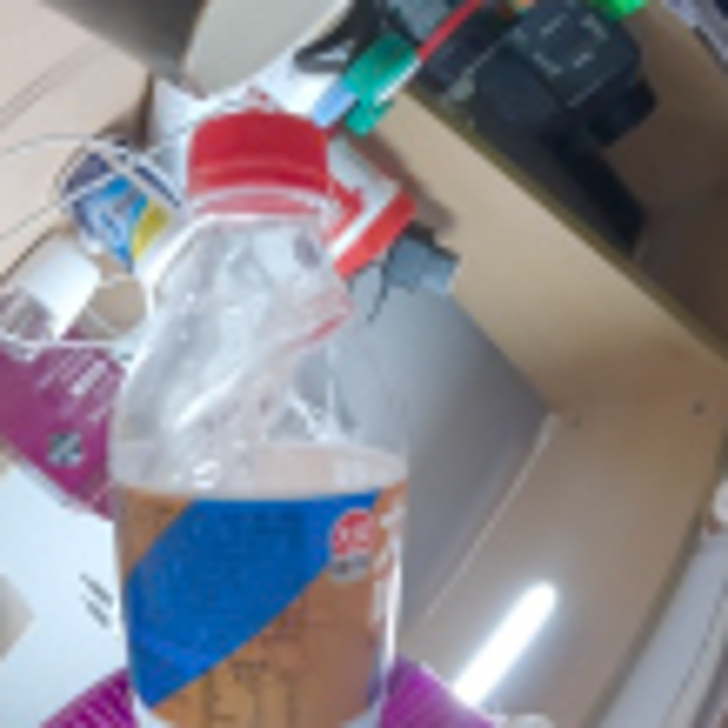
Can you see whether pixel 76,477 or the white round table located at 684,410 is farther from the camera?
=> white round table located at 684,410
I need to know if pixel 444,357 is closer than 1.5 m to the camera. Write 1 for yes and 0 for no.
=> 1
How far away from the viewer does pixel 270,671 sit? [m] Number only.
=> 0.082
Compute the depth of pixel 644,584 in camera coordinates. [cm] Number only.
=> 36.0
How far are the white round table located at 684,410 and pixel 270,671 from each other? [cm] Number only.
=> 48.0
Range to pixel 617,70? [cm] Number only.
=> 48.8
